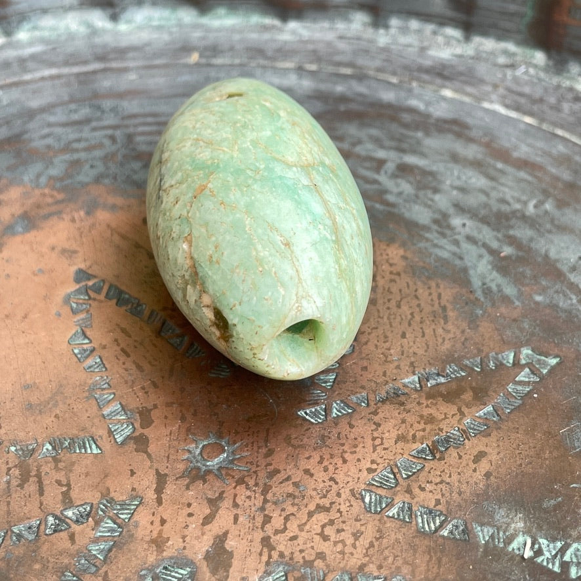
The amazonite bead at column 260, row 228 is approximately 2.9 cm in width.
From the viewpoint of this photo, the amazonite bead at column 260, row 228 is 13.6 cm away.
